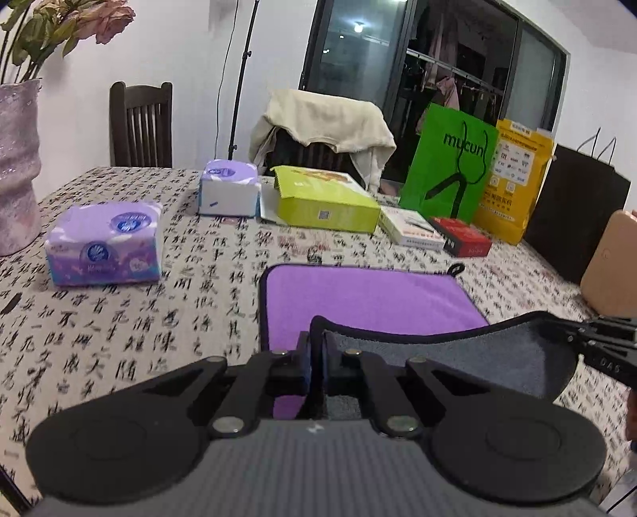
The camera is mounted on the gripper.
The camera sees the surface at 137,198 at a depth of 48.3 cm.
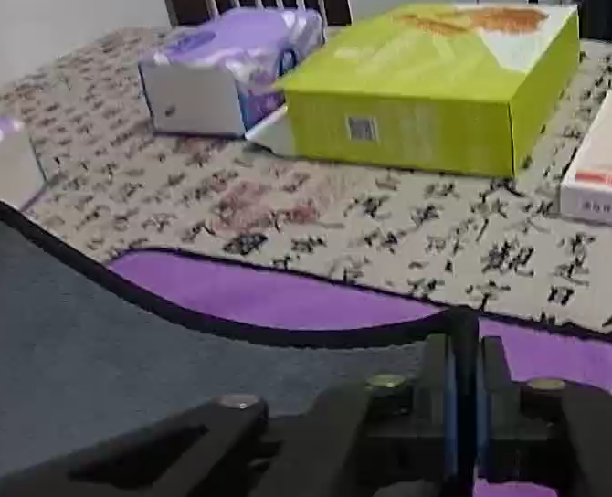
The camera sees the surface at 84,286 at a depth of 23.0 cm.
